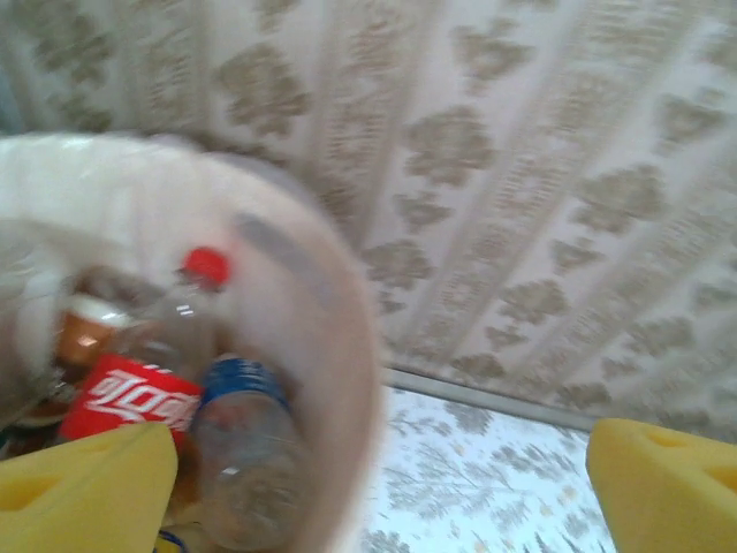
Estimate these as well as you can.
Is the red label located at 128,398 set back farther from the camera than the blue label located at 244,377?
No.
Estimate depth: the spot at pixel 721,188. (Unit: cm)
32.7 centimetres.
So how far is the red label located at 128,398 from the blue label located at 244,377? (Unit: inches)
3.2 inches.
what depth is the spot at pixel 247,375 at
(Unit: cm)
30.9 centimetres.
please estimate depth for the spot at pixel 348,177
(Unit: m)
0.367 metres.
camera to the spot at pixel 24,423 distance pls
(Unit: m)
0.270 metres.
